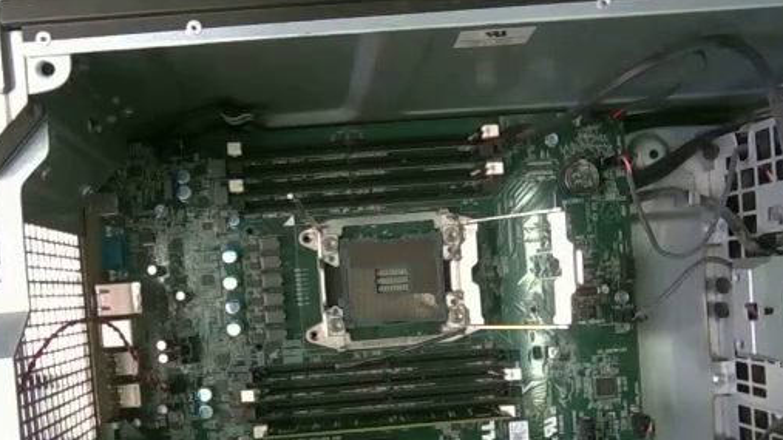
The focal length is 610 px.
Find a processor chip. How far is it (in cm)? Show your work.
Position in the image: (391, 277)
Edges: (344, 284), (444, 276)
Size in the image = sqrt((444 - 344)^2 + (284 - 276)^2) = 100 px
Actual size: about 5.8 cm
Depth = focal length * actual size / size in the image = 610 * 5.8 / 100 = 35.4 cm
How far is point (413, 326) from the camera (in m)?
0.35
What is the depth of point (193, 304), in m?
0.35
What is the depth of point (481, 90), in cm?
31.3
